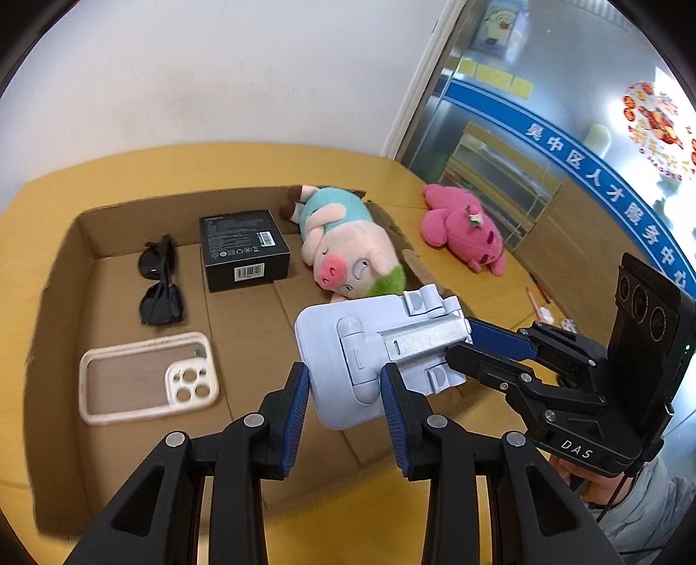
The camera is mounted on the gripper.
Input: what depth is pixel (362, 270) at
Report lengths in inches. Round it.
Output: The depth is 11 inches.
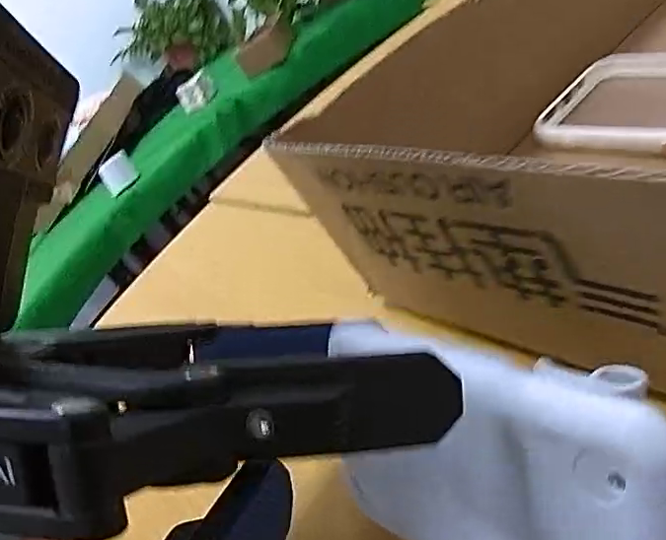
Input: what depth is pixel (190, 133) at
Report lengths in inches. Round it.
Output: The depth is 40 inches.
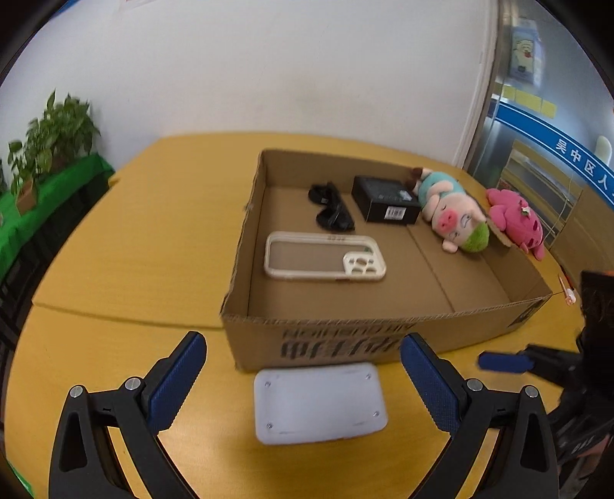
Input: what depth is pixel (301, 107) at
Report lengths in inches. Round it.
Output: The depth is 29 inches.
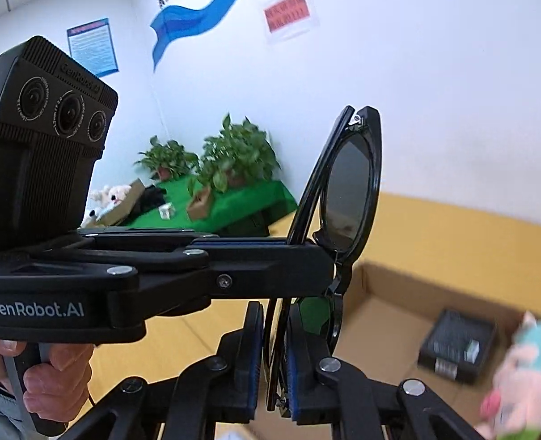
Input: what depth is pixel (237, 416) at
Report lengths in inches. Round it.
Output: The depth is 2 inches.
